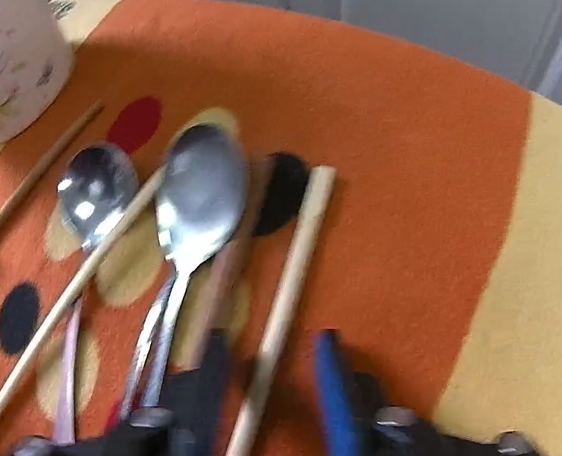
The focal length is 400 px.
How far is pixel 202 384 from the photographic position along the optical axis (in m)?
0.09

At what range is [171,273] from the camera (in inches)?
5.69

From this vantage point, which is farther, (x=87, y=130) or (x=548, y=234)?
(x=87, y=130)

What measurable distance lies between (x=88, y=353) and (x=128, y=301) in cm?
2.7

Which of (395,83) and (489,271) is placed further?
(395,83)

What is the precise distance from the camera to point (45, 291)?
0.15 m

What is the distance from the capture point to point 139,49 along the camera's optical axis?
20.3 cm

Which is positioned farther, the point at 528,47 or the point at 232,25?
the point at 528,47

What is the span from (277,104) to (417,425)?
14.0 centimetres

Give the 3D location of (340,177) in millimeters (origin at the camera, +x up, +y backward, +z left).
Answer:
(20, -152, -23)

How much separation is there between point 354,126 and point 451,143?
0.04 m

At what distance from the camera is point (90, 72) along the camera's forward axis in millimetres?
203

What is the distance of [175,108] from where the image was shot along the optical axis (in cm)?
17.9

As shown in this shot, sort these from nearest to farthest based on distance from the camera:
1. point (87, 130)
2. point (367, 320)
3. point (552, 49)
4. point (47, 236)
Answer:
point (367, 320), point (47, 236), point (87, 130), point (552, 49)

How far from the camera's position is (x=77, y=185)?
0.15 meters

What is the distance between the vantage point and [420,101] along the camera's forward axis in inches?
6.37

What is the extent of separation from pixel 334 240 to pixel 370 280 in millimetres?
20

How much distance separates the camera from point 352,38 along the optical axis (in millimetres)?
182

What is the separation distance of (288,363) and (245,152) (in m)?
0.09

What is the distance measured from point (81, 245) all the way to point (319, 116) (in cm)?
11.7

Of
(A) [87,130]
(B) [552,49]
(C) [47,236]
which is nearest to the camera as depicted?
(C) [47,236]

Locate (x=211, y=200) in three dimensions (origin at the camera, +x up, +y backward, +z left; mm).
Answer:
(10, -138, 24)

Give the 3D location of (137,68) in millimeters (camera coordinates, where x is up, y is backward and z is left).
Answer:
(89, -196, 78)
